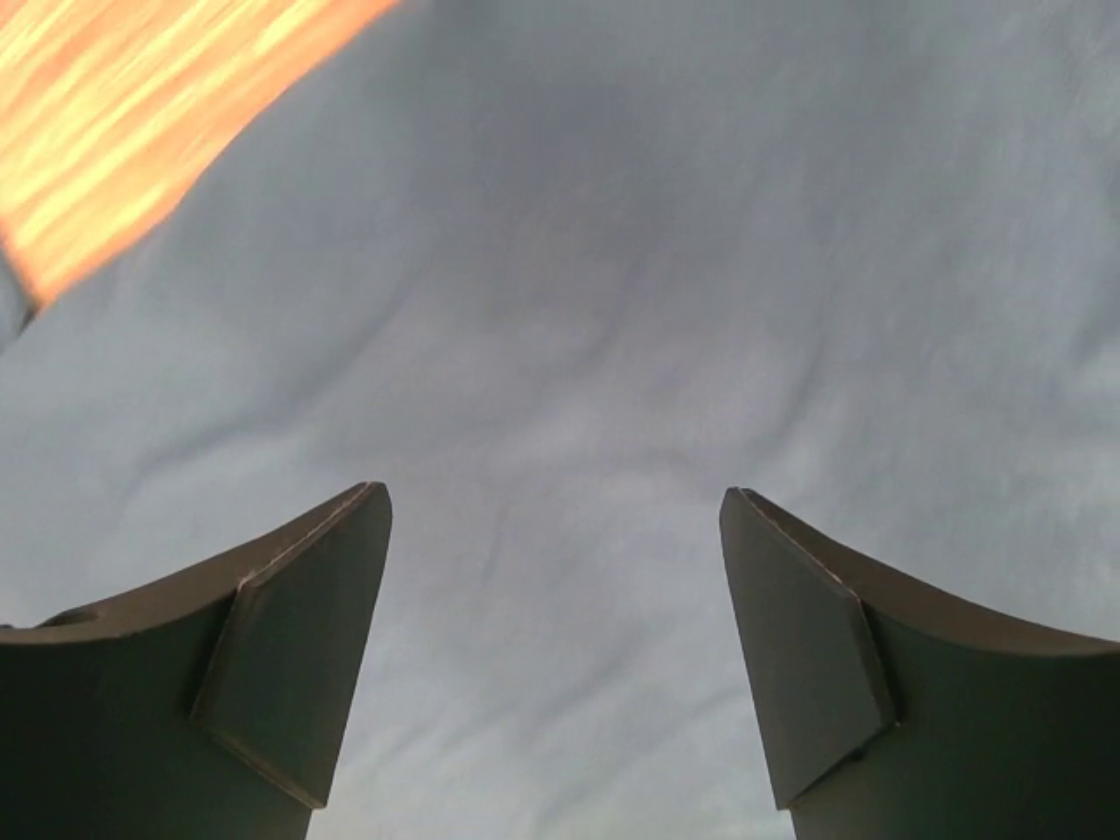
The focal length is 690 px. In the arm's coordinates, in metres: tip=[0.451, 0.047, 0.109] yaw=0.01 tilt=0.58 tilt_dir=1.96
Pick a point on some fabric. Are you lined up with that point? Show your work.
Fabric: at (562, 270)
Where the gripper would land: (616, 387)
Gap right in the image ≈ -0.019 m
Gap up in the image ≈ 0.038 m
Image right, in the arm's axes = (cos(yaw), sin(yaw)) = (cos(0.01), sin(0.01)) = (1.000, 0.010)
Image up, in the arm's axes = (-sin(yaw), cos(yaw)) = (-0.010, 1.000)
Move = gap right × image right + gap up × image up = -0.019 × (1.000, 0.010) + 0.038 × (-0.010, 1.000) = (-0.019, 0.038) m
Target = tip + move = (0.451, 0.047) + (-0.019, 0.038) = (0.432, 0.085) m
Length of the move = √((-0.019)² + 0.038²) = 0.042 m
Lined up (within 0.02 m)? 0.042 ≥ 0.02, so no
